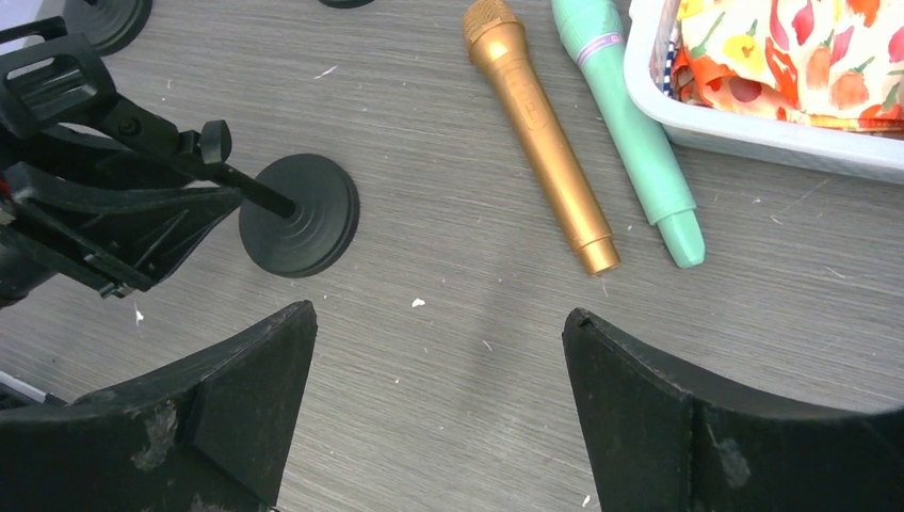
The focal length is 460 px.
the golden-brown microphone at pixel (490, 26) lateral offset: Right by 3.8 centimeters.
hand lateral shift for the mint-green microphone at pixel (588, 21): Right by 10.8 centimeters.
the basket at pixel (783, 143) lateral side: Right.
